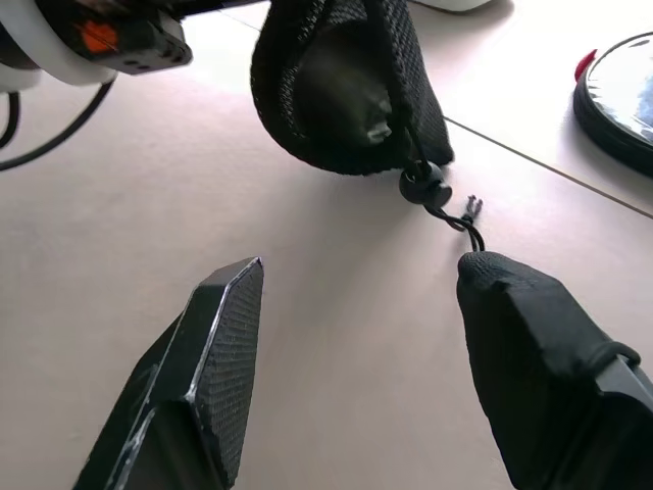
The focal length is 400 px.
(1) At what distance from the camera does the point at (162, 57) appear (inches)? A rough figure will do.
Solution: 6 in
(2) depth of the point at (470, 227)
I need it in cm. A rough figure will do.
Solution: 22 cm
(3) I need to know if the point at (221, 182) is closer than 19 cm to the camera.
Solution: no
